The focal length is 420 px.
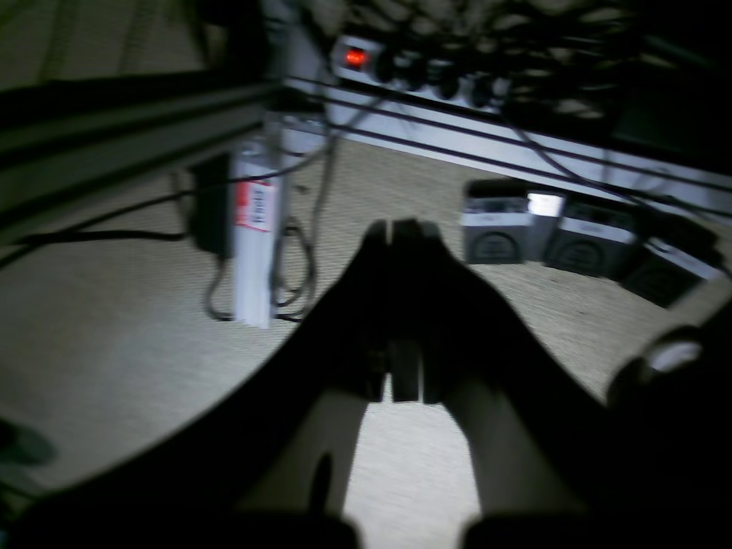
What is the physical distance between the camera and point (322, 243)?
705 millimetres

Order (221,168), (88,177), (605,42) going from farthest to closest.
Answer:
(221,168), (605,42), (88,177)

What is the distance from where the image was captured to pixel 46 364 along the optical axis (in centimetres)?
100.5

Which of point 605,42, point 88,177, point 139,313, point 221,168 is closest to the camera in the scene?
point 88,177

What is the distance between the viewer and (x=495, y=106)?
0.486 m

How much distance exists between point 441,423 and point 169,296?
57.3cm

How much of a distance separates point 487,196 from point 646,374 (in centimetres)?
40.3

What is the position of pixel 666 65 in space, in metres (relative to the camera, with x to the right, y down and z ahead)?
(0.330, -0.230, 0.421)

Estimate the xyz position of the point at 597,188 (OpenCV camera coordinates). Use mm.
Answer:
(294, -109, 500)

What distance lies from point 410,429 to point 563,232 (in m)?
0.486

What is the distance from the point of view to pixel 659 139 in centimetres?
45.2

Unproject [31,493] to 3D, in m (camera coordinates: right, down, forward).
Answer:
(-0.949, 0.628, 1.295)

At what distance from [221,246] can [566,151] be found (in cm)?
52.1

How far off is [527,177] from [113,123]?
0.434 meters

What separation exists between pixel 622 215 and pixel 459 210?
224 mm

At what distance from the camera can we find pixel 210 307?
2.712 feet

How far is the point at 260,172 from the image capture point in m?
0.587

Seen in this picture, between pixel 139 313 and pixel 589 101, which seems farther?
pixel 139 313

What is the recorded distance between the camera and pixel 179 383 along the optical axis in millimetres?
942

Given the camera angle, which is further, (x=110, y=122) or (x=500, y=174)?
(x=500, y=174)

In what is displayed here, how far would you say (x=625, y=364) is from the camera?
67.1cm

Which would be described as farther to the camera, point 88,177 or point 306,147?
point 306,147

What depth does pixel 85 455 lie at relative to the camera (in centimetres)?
114.5
